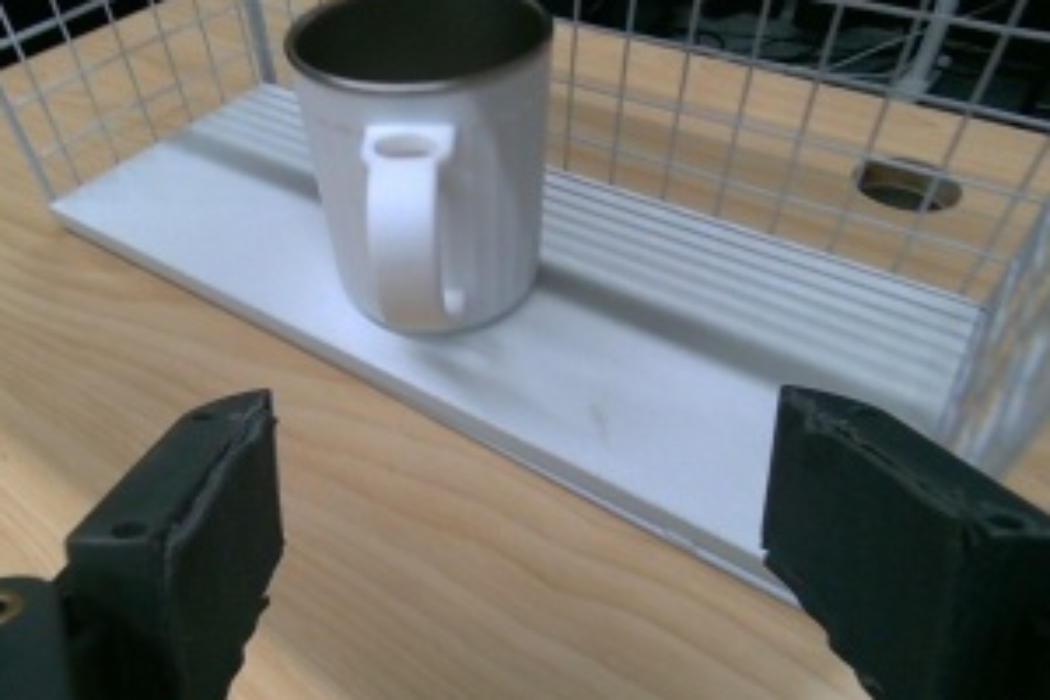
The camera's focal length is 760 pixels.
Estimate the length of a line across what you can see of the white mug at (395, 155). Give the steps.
Physical size: about 7.6 cm
Edges: (313, 155), (544, 155)
Size in the image = 544 - 313 = 231 px
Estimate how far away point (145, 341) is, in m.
0.324
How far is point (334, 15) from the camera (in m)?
0.266
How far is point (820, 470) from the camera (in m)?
0.089
